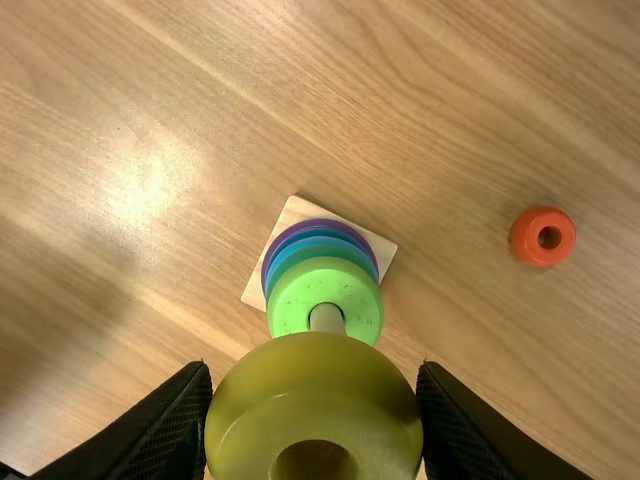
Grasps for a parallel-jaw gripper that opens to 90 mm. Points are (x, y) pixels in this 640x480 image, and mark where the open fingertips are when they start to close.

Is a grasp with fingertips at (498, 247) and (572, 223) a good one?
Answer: Yes

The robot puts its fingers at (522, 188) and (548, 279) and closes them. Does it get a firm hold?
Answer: Yes

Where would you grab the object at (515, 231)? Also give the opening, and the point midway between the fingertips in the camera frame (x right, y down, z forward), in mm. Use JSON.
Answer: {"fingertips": [[524, 276], [547, 191]], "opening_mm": 65, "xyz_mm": [166, -5, 287]}

